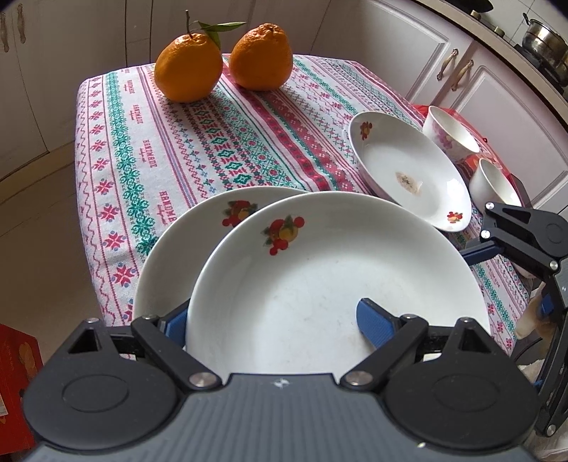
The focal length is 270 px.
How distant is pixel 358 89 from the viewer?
0.40m

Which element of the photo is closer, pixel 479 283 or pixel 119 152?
pixel 119 152

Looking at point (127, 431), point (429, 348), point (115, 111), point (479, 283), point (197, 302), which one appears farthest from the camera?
point (479, 283)

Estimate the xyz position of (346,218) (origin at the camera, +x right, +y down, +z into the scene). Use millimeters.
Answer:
(43, -13, 171)

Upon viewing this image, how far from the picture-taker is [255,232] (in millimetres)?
155

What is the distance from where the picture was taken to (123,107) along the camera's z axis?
8.96 inches

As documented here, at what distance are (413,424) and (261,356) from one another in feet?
0.34

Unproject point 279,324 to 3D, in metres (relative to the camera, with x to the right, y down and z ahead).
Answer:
(-0.001, 0.048, 0.142)

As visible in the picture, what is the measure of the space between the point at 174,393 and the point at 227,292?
0.09 metres

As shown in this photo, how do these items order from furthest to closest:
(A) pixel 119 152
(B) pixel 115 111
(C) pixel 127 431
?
(B) pixel 115 111, (A) pixel 119 152, (C) pixel 127 431

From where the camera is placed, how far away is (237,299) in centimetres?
14.0

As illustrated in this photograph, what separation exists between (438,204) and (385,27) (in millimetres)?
872

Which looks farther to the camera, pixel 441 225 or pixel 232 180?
pixel 441 225

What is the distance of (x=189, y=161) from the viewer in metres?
0.22

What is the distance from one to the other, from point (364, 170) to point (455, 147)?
8.19 inches

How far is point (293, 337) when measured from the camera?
141 millimetres

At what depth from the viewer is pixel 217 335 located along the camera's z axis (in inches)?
4.85

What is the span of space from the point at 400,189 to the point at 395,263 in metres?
0.14

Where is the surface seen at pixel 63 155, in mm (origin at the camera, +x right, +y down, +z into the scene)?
(-824, -312, 709)

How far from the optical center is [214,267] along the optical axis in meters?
0.14

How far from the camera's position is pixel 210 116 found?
0.25 meters

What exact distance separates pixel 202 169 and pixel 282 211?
9.6 centimetres

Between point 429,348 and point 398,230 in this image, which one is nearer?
point 429,348
